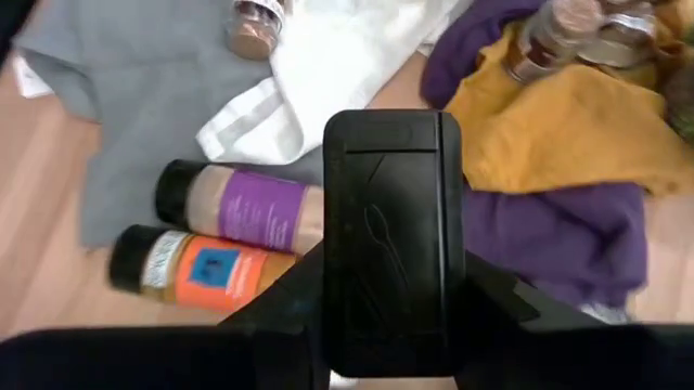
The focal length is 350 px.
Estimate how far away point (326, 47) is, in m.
0.273
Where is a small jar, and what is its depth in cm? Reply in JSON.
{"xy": [254, 27], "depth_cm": 24.6}
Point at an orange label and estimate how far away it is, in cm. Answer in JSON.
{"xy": [220, 267], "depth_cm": 21.6}
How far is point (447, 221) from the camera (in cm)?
7.3
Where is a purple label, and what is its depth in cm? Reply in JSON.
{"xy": [261, 199], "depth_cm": 22.0}
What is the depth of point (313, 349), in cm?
6.7
